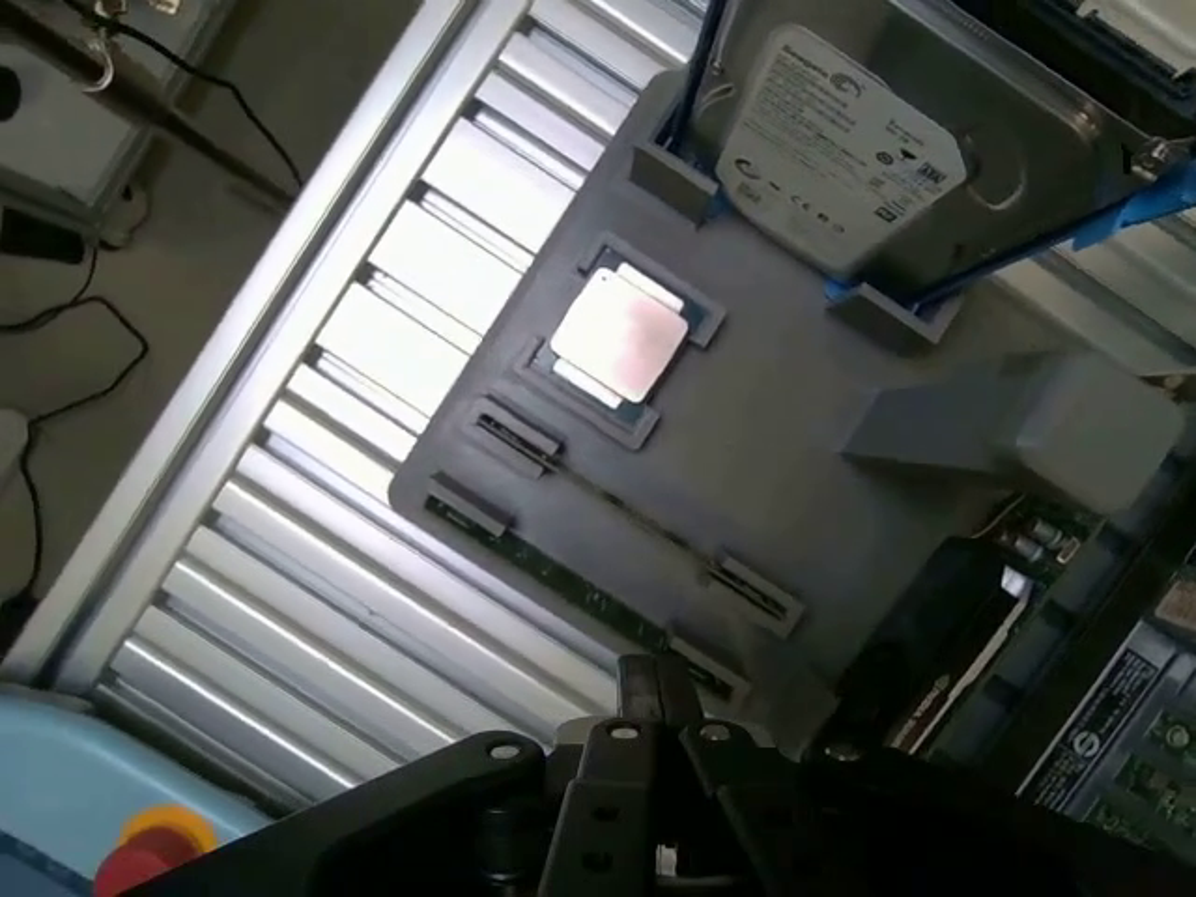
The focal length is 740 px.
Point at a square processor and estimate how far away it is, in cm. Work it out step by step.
Location: (621, 339)
Endpoints: (592, 378), (654, 282)
Size in the image = √((654 - 592)² + (378 - 282)²) = 114 px
Real size ≈ 4.3 cm
Depth = focal length · real size / size in the image = 740 · 4.3 / 114 = 27.9 cm
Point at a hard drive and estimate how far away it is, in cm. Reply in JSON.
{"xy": [841, 131], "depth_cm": 19.5}
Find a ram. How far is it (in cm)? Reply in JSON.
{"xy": [583, 583], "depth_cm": 29.1}
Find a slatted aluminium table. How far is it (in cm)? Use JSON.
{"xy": [374, 372], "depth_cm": 29.9}
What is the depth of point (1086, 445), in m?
0.156
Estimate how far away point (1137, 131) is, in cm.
14.3
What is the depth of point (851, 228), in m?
0.239
